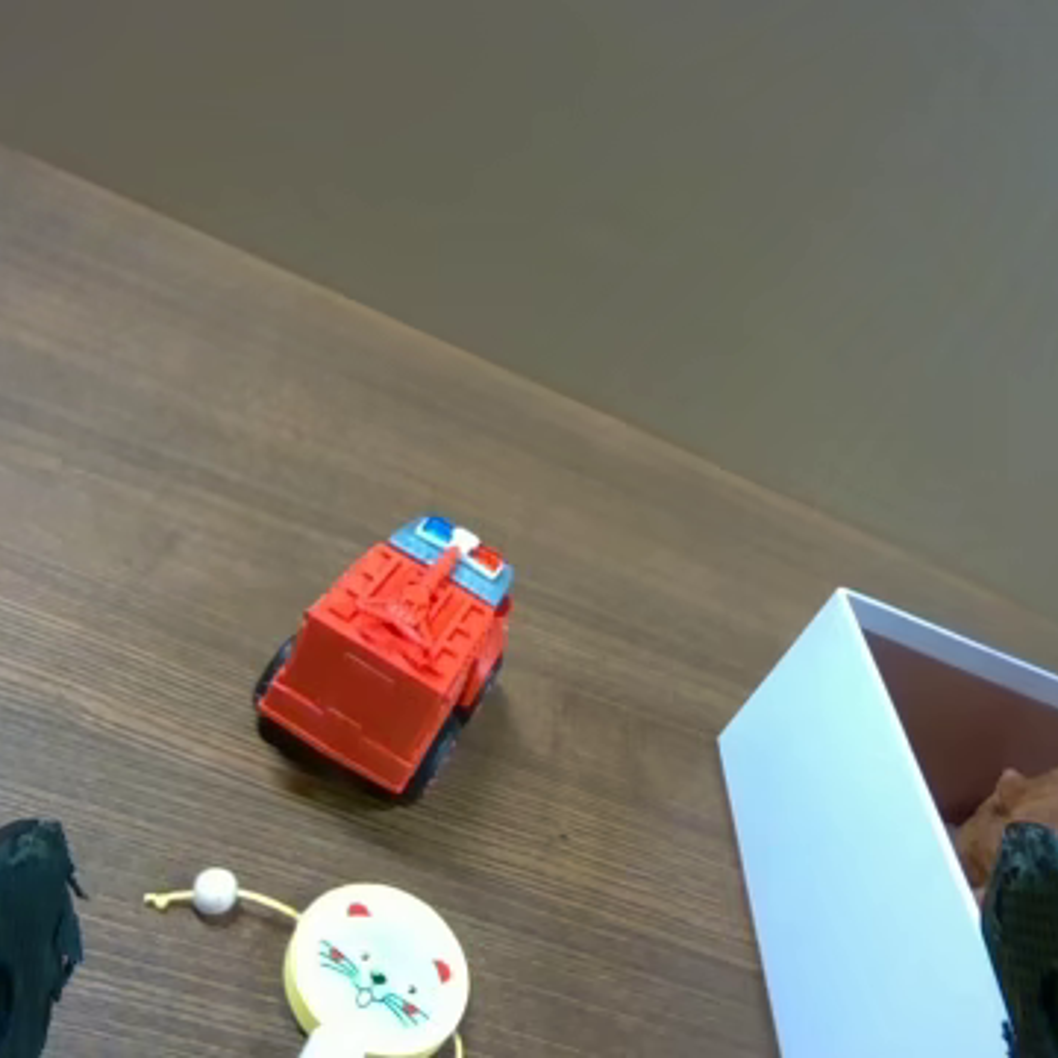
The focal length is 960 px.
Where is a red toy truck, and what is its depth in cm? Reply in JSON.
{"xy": [377, 677], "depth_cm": 27.0}
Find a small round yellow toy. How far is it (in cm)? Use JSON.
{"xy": [377, 983], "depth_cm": 25.1}
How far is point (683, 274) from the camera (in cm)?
58.2
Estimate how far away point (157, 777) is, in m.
0.280
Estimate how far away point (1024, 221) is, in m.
0.553
